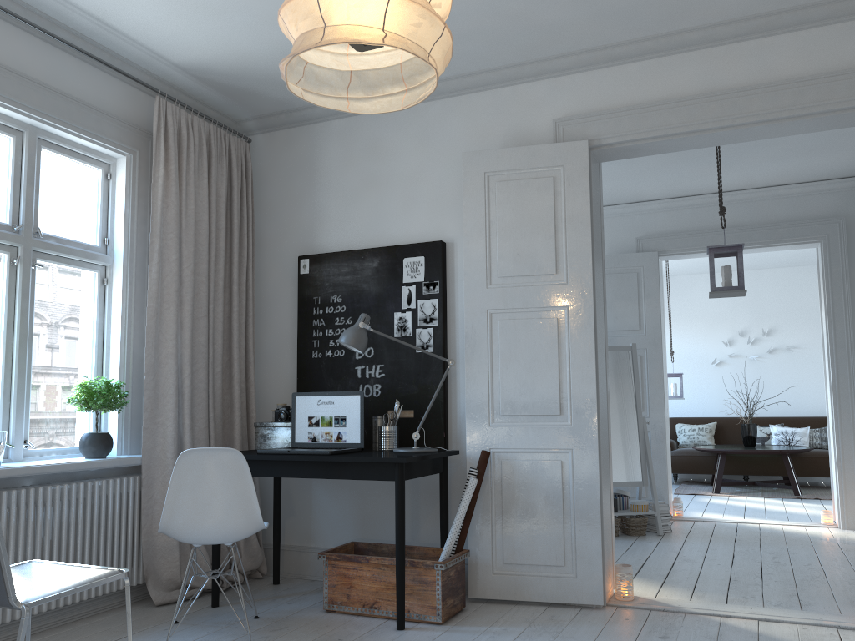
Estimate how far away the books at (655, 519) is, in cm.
583.4
